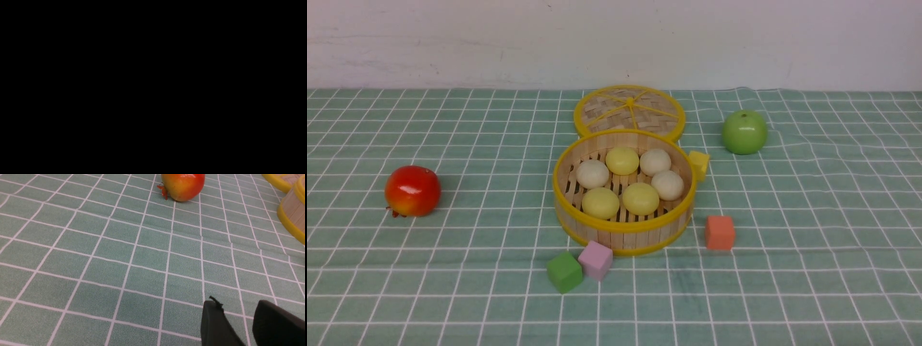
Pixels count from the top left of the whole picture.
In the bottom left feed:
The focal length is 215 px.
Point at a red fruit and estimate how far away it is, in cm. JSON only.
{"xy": [183, 186], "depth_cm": 36.2}
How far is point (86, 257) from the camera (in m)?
0.266
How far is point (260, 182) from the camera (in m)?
0.545
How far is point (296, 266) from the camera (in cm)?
33.8
